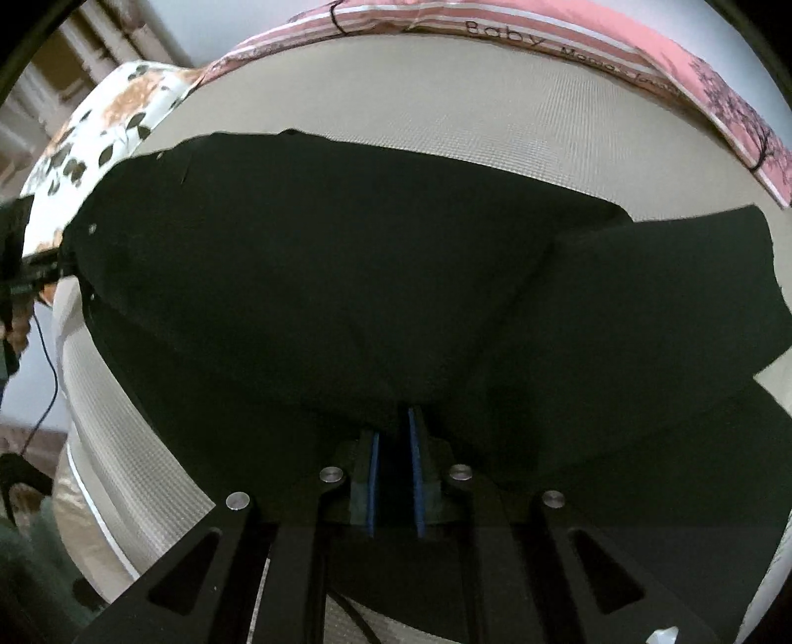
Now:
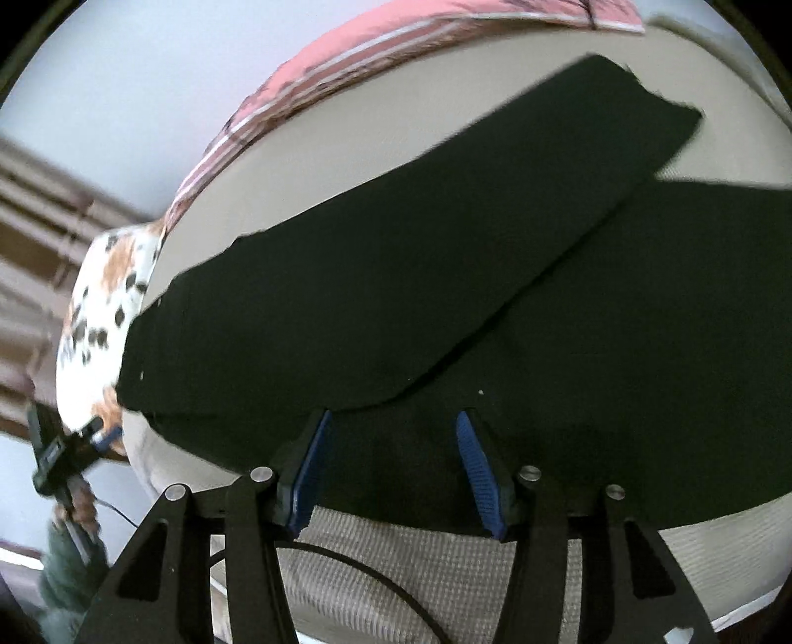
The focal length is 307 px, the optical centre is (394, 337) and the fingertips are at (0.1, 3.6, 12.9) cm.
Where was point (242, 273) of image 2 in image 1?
[279, 172]
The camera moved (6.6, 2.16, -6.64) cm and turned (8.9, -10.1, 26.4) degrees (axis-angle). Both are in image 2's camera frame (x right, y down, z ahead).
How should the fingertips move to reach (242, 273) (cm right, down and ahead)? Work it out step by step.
Same point in image 1: (279, 172)
Lens distortion: large, but it has little effect on this depth
Corrected for the turn = (279, 172) rotated by (-8.9, 10.1, -26.4) degrees = (297, 283)
Disparity in x = 297 - 242 = 55 px
Pixels from centre = 297 - 394 = -97 px
Depth = (focal length · move right - pixels from centre · move ahead) / disparity = (307 · 6.6 - (-97) · (-6.64)) / 55 = (2026.2 - 644.08) / 55 = 1382.12 / 55 = 25.1 cm
Right of the camera ≈ -13.9 cm
Down from the camera ≈ -5.9 cm
From the fingertips = (right, down, depth) - fingertips = (-13.9, -5.9, 25.1) - (0.1, 3.6, 12.9) = (-14.0, -9.5, 12.2) cm
Would the fingertips close on that exact spot? no
